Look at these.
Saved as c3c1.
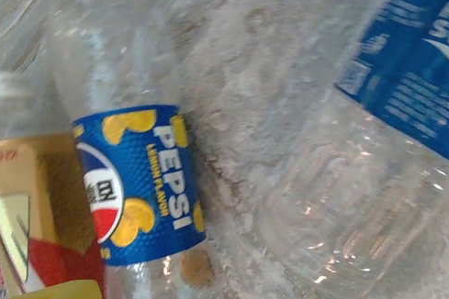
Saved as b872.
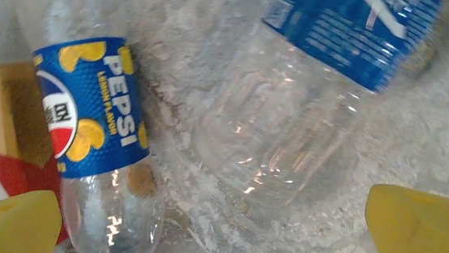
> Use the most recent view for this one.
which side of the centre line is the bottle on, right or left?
Right.
